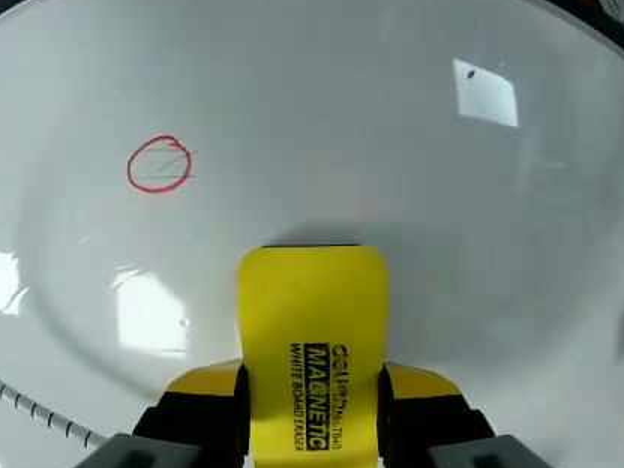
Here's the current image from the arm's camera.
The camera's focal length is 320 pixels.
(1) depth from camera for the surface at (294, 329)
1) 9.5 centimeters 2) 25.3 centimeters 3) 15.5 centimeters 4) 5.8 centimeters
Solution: 1) 9.5 centimeters
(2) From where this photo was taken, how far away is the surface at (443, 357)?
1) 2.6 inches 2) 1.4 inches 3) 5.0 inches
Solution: 3) 5.0 inches
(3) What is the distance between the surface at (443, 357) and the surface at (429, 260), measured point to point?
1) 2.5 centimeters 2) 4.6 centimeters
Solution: 2) 4.6 centimeters
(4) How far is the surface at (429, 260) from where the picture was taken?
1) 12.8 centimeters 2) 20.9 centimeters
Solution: 1) 12.8 centimeters
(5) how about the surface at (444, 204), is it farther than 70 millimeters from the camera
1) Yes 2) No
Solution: 1) Yes
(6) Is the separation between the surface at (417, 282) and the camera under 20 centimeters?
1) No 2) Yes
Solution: 2) Yes
